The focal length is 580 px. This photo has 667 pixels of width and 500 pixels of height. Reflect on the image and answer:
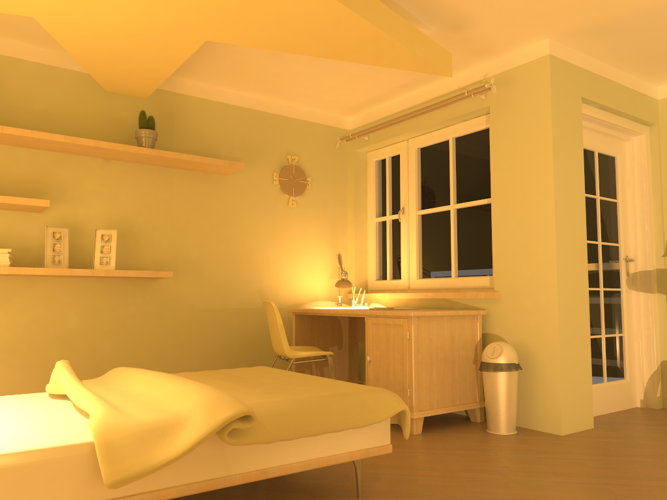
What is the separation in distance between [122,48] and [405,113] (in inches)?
88.5

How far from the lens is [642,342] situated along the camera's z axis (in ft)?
14.0

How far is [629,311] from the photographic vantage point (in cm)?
428

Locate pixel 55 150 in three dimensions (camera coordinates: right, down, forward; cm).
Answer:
(-176, -63, 366)

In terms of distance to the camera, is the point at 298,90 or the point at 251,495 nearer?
the point at 251,495

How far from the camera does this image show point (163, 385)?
7.17 ft

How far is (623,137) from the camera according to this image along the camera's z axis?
4323 millimetres

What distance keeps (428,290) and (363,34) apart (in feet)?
7.11

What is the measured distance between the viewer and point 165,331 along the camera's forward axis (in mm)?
4056

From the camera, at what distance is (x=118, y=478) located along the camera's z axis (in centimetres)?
163

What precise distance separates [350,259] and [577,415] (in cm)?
226

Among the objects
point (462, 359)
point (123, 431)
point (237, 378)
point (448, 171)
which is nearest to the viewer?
point (123, 431)

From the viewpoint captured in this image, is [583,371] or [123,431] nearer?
[123,431]

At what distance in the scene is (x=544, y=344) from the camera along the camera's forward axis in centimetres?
348

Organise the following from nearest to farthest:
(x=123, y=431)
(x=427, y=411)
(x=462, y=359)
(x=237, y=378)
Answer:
1. (x=123, y=431)
2. (x=237, y=378)
3. (x=427, y=411)
4. (x=462, y=359)

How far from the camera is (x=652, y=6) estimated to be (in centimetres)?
318

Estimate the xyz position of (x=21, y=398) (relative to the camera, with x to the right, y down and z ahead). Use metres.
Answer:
(-1.29, 0.61, 2.38)

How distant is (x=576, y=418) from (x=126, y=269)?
3031 mm

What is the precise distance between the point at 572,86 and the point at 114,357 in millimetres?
3465

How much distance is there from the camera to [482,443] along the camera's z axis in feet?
10.4

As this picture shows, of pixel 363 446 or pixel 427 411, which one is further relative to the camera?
pixel 427 411

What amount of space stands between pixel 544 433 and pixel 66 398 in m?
2.61

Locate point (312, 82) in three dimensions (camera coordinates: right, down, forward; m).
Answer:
(-0.15, -1.25, 4.29)
